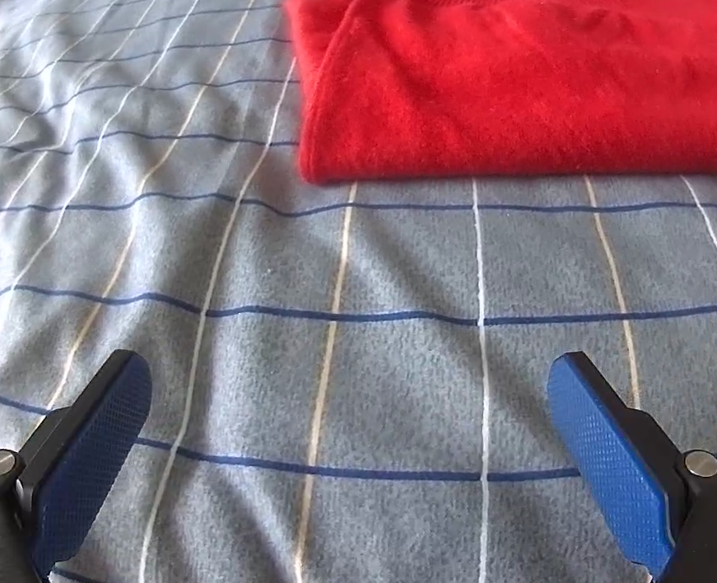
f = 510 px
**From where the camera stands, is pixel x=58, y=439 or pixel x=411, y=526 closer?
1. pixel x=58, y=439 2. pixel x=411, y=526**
1

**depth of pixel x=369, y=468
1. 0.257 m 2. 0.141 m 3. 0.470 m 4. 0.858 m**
2

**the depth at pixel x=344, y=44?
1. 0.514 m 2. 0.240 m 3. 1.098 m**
2

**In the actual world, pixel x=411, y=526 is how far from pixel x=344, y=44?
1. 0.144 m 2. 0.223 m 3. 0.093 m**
2

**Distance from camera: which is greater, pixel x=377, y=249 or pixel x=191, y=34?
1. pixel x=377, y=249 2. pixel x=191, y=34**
2

